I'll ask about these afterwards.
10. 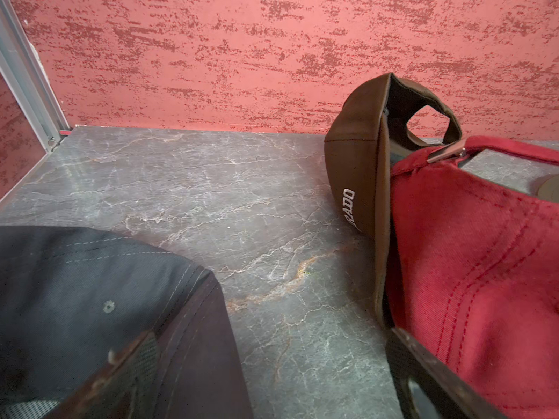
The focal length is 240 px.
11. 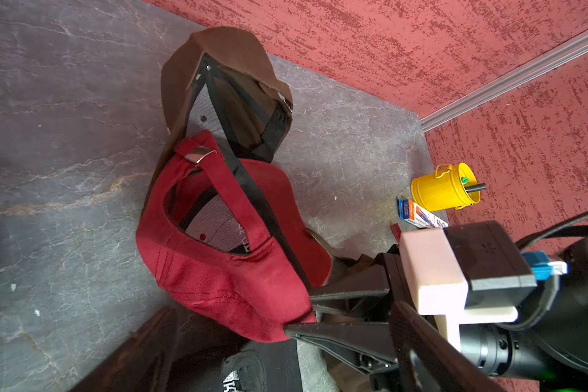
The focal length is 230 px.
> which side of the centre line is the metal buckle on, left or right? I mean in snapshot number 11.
Left
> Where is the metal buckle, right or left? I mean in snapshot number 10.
Right
